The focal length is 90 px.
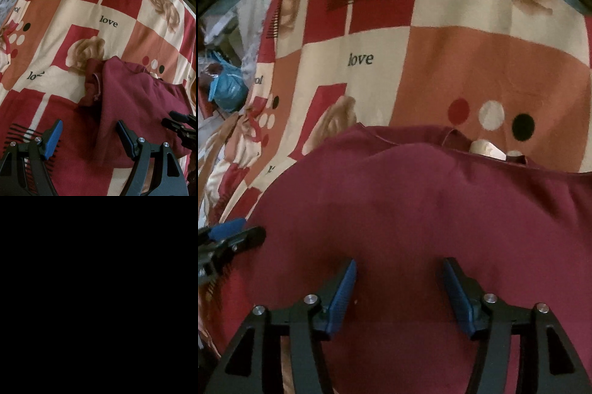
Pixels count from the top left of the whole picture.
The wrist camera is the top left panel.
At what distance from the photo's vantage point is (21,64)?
0.178 meters

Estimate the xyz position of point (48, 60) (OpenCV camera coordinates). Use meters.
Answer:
(-0.123, -0.094, 0.198)

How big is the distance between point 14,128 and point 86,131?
117 millimetres

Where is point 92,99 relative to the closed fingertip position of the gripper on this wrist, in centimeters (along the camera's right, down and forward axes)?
(0.4, -3.4, 0.2)

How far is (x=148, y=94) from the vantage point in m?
0.185

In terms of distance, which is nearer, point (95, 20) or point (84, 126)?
point (84, 126)

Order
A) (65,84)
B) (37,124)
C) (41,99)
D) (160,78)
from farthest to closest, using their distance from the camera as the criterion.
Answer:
(160,78), (65,84), (41,99), (37,124)

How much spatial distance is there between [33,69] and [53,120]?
147mm

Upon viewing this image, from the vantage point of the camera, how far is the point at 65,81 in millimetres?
182

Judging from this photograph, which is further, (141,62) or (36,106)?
(141,62)

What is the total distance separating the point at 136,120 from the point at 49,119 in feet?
0.450

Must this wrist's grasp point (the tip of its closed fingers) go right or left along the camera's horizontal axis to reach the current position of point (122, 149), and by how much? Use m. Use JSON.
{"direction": "right", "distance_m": 0.044}

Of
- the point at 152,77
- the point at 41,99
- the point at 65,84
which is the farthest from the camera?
the point at 152,77

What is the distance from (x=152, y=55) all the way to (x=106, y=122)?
0.965ft

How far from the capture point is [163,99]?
0.665ft

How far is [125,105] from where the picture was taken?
140 mm

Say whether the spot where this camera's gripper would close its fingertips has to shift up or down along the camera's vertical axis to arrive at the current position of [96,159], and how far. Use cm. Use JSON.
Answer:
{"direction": "down", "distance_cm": 3.5}

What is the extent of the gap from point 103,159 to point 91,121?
0.060 meters

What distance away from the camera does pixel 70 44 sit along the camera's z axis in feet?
0.711

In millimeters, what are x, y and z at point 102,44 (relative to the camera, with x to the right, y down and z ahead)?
(15, -149, 231)

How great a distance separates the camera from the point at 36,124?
0.117 meters

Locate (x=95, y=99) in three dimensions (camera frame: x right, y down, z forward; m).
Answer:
(-0.004, 0.002, 0.129)

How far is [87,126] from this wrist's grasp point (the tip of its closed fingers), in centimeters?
0.9

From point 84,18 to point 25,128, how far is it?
0.999 ft

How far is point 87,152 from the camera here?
0.114 metres

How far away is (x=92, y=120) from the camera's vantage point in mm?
136

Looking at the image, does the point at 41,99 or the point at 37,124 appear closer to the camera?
the point at 37,124
